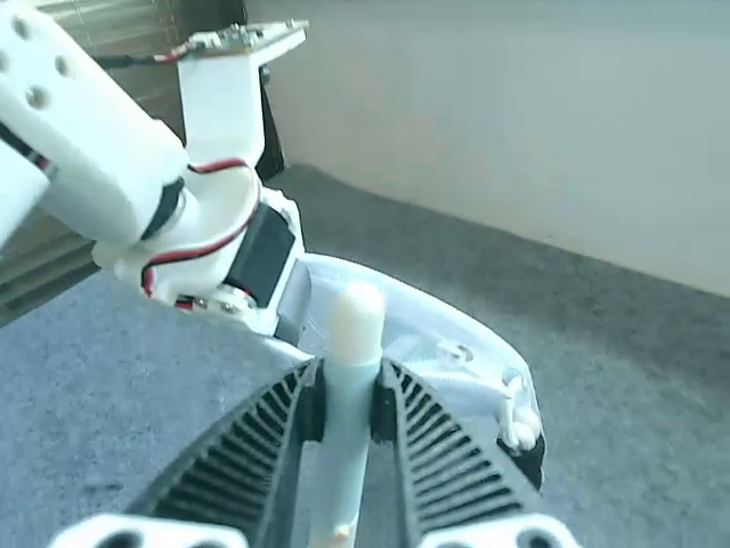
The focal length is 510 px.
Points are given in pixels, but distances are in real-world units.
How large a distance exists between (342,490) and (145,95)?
0.637 metres

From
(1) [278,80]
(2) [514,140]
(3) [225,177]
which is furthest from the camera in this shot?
(1) [278,80]

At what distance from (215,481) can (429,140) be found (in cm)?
52.1

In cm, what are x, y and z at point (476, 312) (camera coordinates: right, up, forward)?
(8.8, -3.4, 46.5)

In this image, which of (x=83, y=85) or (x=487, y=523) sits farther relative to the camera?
(x=83, y=85)

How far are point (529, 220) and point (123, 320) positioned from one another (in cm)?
43.3

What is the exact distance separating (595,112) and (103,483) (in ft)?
1.582

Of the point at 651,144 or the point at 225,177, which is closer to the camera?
the point at 225,177

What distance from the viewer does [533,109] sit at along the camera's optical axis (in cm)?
46.3

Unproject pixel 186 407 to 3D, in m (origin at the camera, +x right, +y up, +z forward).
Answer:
(-0.160, -0.110, 0.429)

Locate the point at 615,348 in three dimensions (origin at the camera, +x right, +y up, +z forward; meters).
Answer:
(0.186, -0.058, 0.407)

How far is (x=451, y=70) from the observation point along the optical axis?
0.501 m

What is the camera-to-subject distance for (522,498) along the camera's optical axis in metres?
0.083

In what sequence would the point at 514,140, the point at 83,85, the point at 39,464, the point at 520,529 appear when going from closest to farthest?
the point at 520,529
the point at 83,85
the point at 39,464
the point at 514,140

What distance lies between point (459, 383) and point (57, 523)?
1.128 ft

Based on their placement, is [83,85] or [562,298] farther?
[562,298]

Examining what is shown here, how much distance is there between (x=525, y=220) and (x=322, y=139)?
0.308 metres

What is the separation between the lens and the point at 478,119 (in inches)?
20.02

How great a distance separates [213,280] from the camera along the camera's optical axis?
16.8 cm

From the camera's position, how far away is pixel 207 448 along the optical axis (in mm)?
91

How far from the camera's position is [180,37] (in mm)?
654

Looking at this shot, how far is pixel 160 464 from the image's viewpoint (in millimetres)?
388

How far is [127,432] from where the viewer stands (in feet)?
1.371
